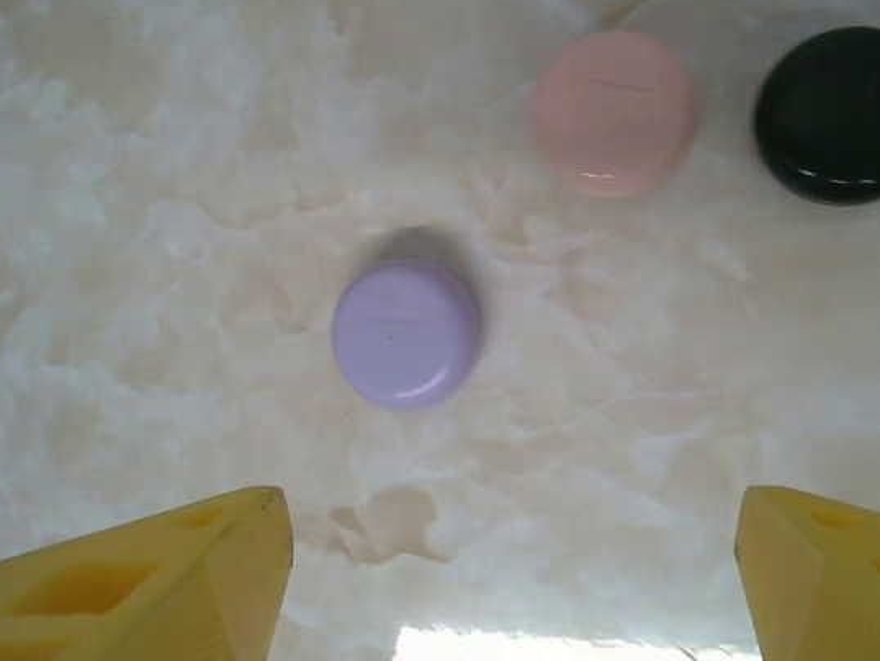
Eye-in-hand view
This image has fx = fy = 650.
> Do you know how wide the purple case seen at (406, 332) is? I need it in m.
0.048 m
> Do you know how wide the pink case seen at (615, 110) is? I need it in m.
0.047 m
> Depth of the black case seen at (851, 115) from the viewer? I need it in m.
0.171 m
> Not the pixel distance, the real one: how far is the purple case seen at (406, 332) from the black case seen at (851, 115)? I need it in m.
0.141 m
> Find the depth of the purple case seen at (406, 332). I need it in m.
0.201 m
